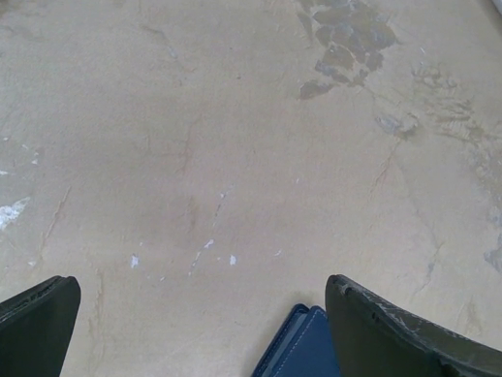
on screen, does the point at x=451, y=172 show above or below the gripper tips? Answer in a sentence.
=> The point at x=451, y=172 appears above the gripper tips in the photo.
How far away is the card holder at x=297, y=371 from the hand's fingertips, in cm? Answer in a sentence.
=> The separation between the fingertips and the card holder at x=297, y=371 measures 19.0 cm.
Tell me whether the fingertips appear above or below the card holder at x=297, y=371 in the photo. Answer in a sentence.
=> In the photo, the fingertips are above the card holder at x=297, y=371.
